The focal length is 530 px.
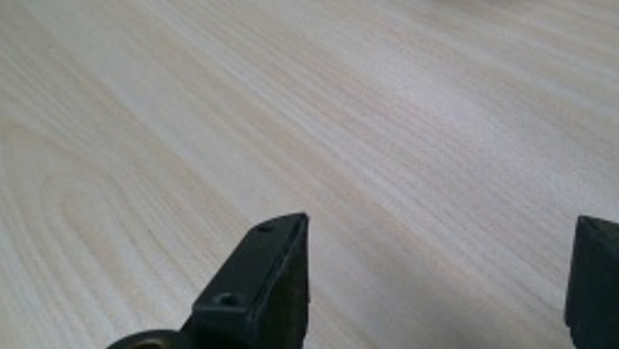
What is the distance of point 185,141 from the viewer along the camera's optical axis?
18.2cm

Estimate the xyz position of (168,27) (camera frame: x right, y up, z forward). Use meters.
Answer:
(-0.052, 0.055, 0.214)

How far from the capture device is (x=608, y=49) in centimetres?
14.1

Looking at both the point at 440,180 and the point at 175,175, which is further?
the point at 175,175

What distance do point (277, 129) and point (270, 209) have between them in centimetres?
2.8

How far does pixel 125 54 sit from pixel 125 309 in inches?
4.06

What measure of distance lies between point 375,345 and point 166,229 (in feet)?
0.249

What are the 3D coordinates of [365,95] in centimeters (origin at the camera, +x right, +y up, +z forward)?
(1.8, 2.4, 16.4)

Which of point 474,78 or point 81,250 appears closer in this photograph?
point 474,78

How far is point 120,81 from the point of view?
8.21 inches

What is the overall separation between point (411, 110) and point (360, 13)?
46 mm

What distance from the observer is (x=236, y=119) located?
0.586 feet

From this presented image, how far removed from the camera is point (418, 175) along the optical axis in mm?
144

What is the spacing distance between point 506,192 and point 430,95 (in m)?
0.040

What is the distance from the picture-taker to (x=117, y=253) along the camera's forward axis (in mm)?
169

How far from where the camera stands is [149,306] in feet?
0.509

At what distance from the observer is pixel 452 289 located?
12.5cm

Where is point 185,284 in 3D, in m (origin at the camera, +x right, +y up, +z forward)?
(-0.034, -0.031, 0.154)

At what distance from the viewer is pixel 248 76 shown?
0.612 feet

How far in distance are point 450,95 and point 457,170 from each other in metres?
0.026

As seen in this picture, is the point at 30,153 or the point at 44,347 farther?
the point at 30,153

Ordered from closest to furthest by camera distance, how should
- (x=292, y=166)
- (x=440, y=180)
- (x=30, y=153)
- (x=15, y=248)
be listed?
(x=440, y=180)
(x=292, y=166)
(x=15, y=248)
(x=30, y=153)

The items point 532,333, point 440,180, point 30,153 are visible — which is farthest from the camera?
point 30,153
